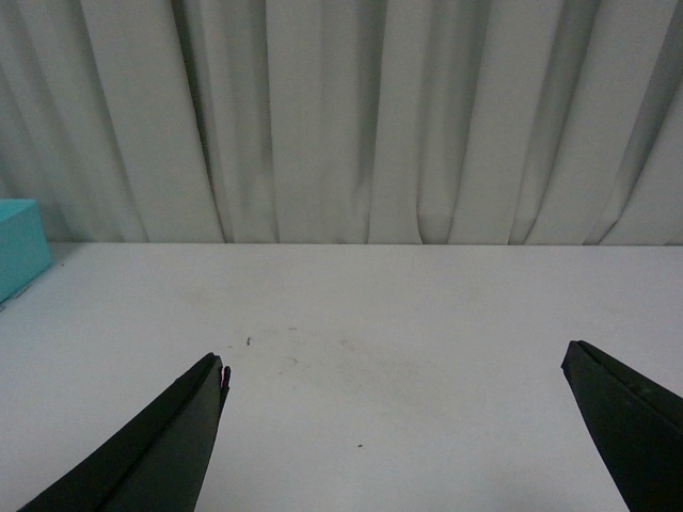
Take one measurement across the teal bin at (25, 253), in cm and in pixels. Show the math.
True span ≈ 11.9 cm
Edges: (25, 200), (25, 285)
Apparent span = 285 − 200 = 85 px
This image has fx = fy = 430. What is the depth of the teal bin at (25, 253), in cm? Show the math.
Distance from the camera = focal length × true span / apparent span = 430 × 11.9 / 85 = 60.2 cm
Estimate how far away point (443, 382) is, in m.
0.44
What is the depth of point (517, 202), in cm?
59.4
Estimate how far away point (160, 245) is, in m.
0.69
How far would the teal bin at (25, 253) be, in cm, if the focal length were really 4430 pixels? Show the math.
Distance from the camera = focal length × true span / apparent span = 4430 × 11.9 / 85 = 620.2 cm
